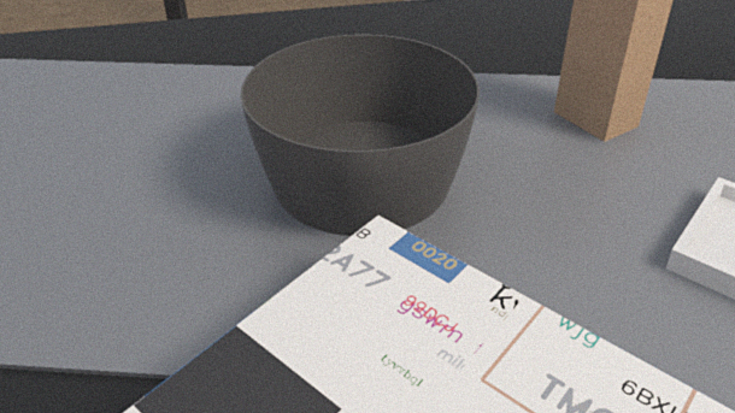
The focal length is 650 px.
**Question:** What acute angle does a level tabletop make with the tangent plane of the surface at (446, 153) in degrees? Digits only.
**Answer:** 82

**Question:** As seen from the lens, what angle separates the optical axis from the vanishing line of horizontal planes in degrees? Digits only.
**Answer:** 40

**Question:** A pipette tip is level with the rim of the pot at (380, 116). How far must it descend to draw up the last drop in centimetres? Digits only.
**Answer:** 5

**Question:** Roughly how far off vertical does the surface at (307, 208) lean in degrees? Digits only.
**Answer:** 13

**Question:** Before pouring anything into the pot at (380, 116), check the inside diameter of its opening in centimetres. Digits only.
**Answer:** 12

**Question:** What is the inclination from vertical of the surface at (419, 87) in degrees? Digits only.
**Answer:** 11

